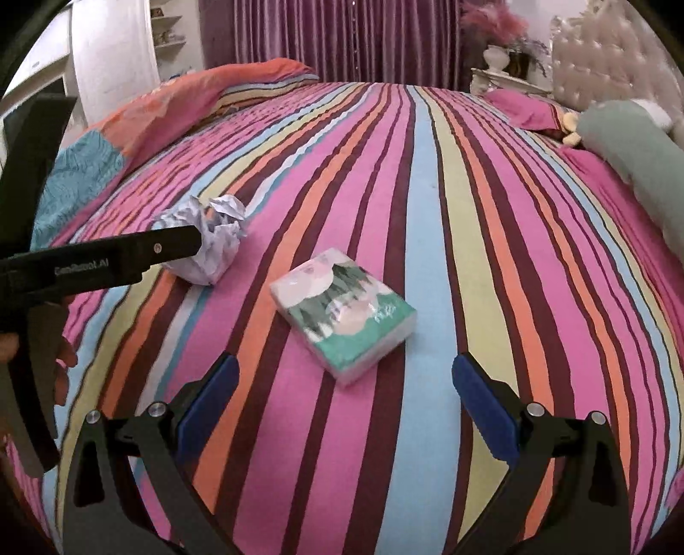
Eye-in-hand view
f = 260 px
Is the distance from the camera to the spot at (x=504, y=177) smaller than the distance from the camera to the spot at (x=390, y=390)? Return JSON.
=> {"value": false}
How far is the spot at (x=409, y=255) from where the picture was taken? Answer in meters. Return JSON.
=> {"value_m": 0.190}
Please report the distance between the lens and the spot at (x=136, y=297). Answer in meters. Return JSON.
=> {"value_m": 0.176}
